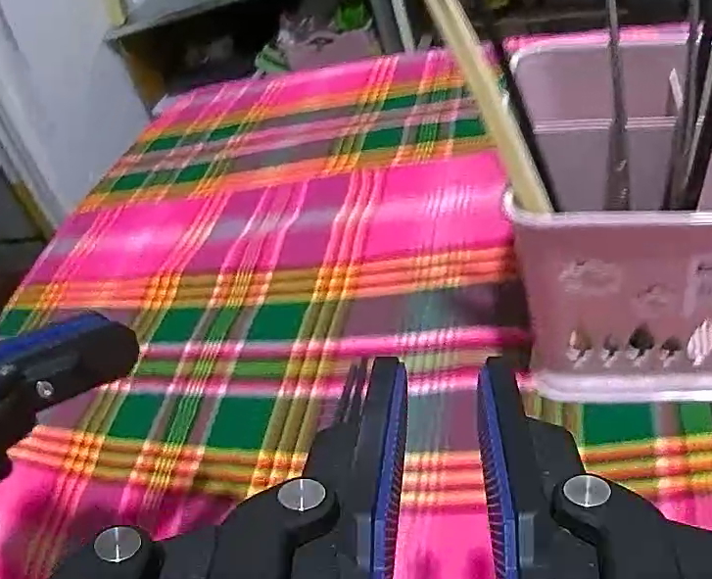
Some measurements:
1. Is the pink utensil holder at pixel (x=684, y=293) nearer than 50 centimeters to the camera or not? Answer yes or no.
yes
2. Is point (x=404, y=27) nearer than 50 centimeters to the camera or not? Answer yes or no.
no
3. Is point (x=306, y=121) nearer than 100 centimeters to the camera or not? Answer yes or no.
yes
4. Is point (x=623, y=143) nearer than 50 centimeters to the camera or not? Answer yes or no.
yes
5. Is point (x=48, y=120) nearer than 200 centimeters to the camera or not? Answer yes or no.
yes
6. Is point (x=38, y=36) nearer than 200 centimeters to the camera or not? Answer yes or no.
yes
